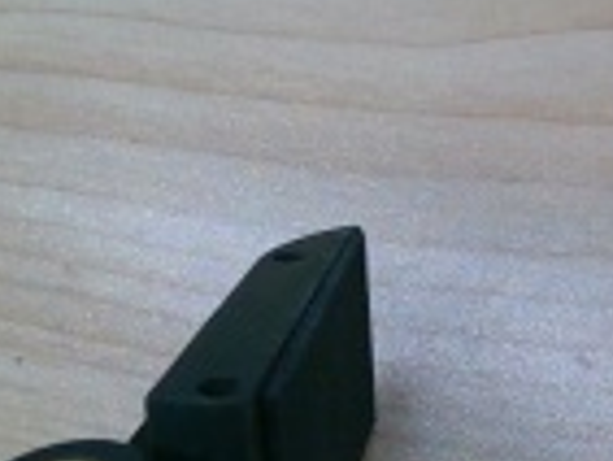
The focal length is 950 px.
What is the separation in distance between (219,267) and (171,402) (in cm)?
5.5

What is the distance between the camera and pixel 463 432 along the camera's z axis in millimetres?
103

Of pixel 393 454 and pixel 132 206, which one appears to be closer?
pixel 393 454

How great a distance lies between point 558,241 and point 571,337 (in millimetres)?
13

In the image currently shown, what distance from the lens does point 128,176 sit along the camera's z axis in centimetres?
13.2

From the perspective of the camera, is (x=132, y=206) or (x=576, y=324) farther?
(x=132, y=206)

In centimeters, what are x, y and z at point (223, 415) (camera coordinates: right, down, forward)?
(-0.5, 1.2, 6.6)

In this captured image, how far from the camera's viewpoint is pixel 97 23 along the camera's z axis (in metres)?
0.148

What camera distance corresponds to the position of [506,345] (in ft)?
0.352

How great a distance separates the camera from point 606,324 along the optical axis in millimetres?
106

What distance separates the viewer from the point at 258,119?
0.133 meters

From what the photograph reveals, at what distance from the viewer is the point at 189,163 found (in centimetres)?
13.1

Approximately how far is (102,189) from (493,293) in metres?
0.053

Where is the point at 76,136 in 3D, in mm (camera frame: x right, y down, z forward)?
(-29, -12, 138)

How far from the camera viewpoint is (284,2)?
0.144 meters

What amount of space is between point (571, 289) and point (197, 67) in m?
0.062

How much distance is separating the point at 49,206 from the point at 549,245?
0.209 ft

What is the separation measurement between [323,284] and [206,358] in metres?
0.015

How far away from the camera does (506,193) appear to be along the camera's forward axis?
0.118 m

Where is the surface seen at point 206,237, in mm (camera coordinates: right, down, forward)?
(-12, 1, 125)
